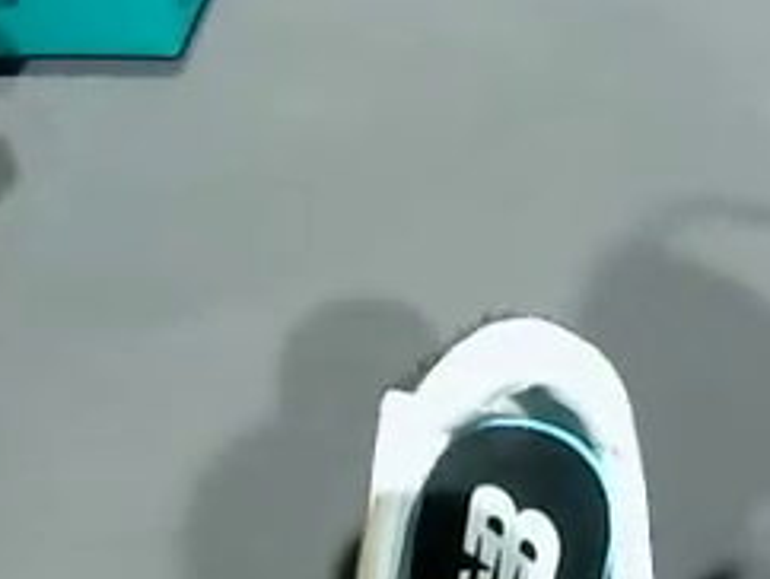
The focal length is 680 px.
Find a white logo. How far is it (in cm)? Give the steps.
Pixel: (513, 545)
Edge pixels: (466, 539), (559, 562)
Apparent size = √((559 − 466)² + (562 − 539)²) = 96 px
Physical size ≈ 2.8 cm
Depth = focal length × physical size ÷ apparent size = 680 × 2.8 ÷ 96 = 19.8 cm
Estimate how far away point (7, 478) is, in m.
0.256
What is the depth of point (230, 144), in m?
0.299
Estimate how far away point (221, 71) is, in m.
0.309
